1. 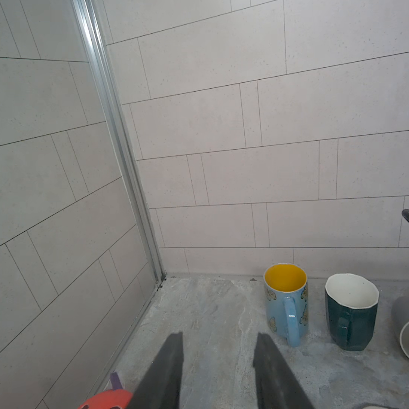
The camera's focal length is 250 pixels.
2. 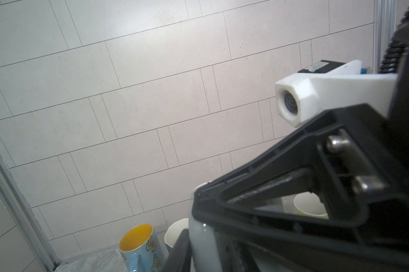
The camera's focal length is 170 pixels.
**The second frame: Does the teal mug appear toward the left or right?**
left

